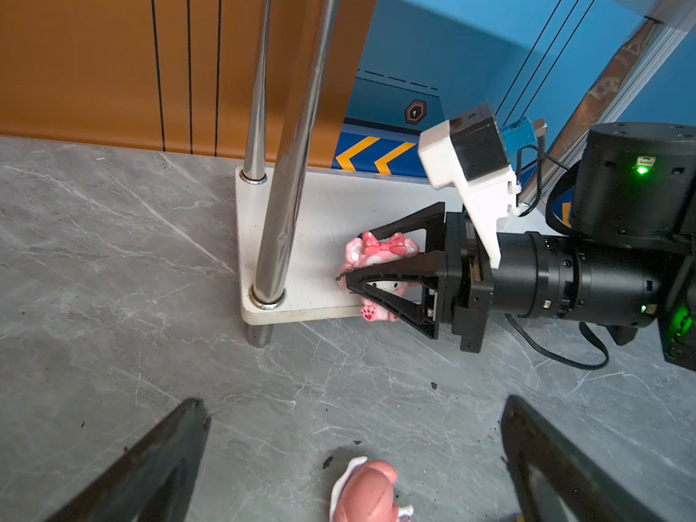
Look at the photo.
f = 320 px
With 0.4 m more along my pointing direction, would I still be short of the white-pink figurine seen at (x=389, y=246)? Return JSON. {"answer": false}
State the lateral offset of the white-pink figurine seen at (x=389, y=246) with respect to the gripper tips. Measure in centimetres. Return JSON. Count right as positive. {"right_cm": 3.3}
